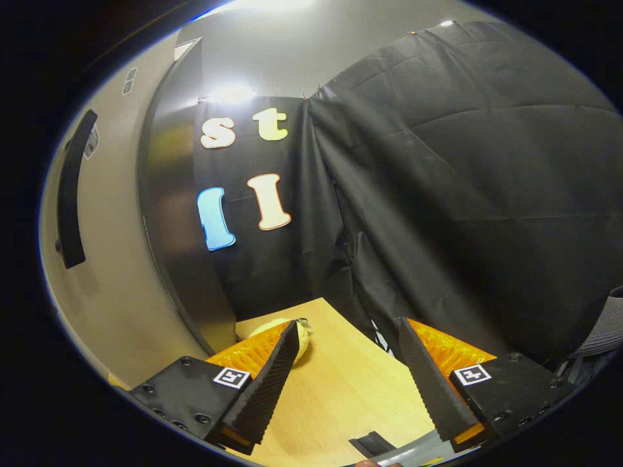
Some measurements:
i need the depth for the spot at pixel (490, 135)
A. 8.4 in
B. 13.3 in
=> B. 13.3 in
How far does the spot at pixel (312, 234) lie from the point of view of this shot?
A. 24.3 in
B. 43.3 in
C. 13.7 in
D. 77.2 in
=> B. 43.3 in
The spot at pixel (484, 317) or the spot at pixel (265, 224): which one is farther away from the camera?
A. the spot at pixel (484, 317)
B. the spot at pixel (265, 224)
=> B. the spot at pixel (265, 224)
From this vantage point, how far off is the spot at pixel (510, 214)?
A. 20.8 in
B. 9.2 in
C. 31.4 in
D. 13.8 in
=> D. 13.8 in
